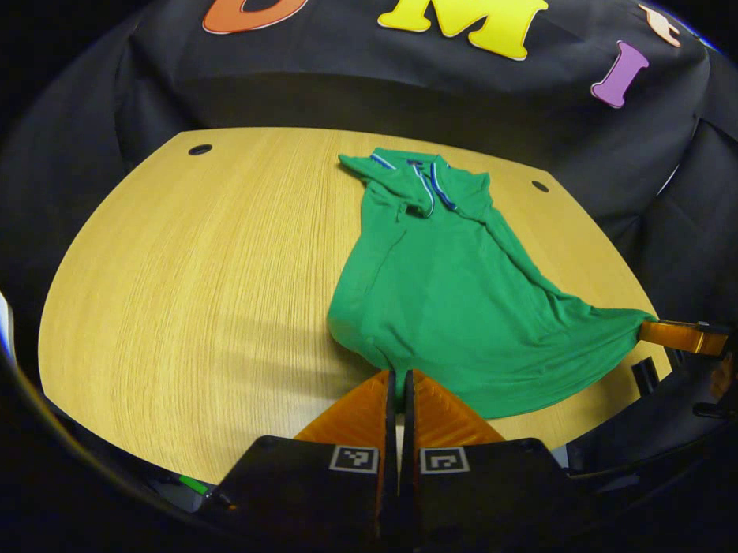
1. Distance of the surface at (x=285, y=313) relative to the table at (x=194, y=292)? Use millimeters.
120 mm.
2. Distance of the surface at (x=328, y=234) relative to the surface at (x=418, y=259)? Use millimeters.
126 mm.
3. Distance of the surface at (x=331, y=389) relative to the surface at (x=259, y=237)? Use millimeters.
230 mm.
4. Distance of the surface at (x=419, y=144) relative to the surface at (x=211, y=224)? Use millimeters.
492 mm.
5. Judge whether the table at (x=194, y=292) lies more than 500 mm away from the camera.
No.
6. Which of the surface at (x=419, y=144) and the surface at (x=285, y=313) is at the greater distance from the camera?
The surface at (x=419, y=144).
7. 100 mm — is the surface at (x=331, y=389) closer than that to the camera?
No.
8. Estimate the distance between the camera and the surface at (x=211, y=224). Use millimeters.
312 mm.
